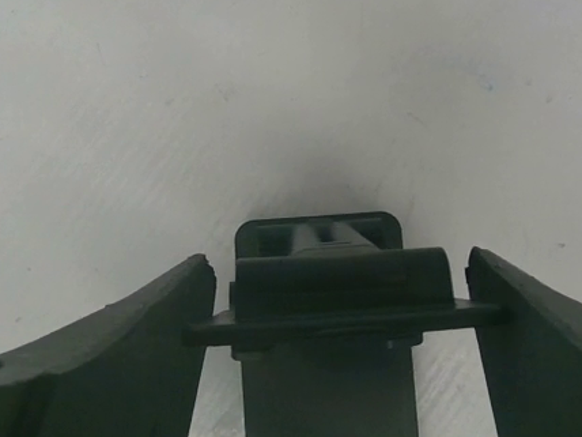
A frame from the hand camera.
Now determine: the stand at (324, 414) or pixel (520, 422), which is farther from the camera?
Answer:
The stand at (324, 414) is further.
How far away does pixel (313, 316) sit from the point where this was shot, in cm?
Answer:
Pixel (313, 316) sits about 11.0 centimetres away.
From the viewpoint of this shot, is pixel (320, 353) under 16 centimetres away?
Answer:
No
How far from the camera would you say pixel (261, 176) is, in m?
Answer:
Looks like 0.230 metres.
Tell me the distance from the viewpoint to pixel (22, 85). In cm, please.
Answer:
Somewhere near 23.6 centimetres.
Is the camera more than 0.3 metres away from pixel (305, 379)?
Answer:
No
